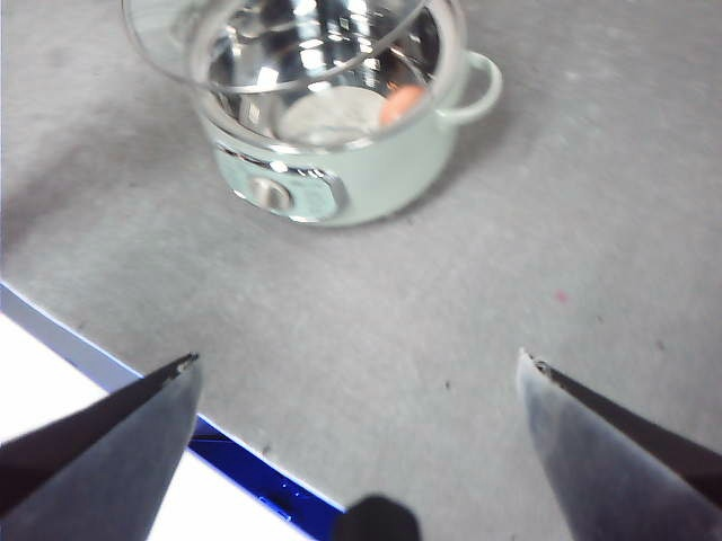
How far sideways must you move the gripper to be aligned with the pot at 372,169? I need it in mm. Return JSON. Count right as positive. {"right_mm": 3}
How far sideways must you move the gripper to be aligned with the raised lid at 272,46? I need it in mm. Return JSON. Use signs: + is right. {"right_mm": -93}
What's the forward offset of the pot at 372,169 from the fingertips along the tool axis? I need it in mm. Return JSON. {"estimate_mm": 295}
